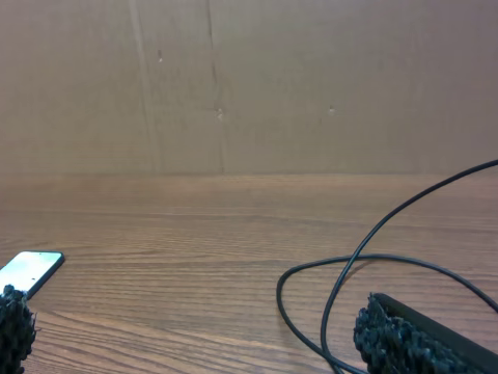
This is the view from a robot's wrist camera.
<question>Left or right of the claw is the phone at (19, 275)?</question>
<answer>Left</answer>
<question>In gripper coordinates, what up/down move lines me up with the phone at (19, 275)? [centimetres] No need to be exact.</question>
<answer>Down 21 cm</answer>
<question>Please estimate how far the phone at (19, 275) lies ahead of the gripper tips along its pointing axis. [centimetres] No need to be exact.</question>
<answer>Roughly 26 cm</answer>
